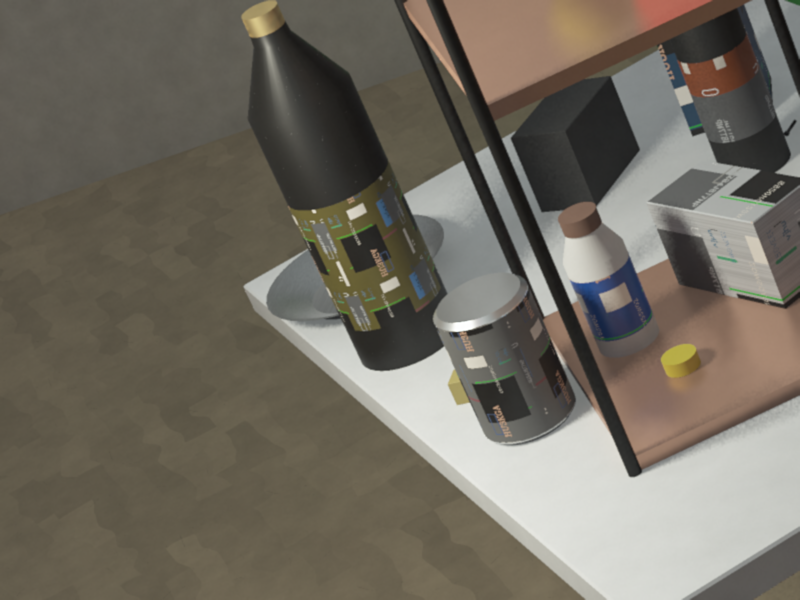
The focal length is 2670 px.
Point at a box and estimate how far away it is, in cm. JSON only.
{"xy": [733, 232], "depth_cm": 195.9}
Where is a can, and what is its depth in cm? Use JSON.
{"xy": [505, 358], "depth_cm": 193.3}
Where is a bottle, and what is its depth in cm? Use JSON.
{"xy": [342, 195], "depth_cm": 208.2}
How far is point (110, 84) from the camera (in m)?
5.109
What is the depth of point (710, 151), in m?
2.273
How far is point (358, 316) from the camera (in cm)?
213.7
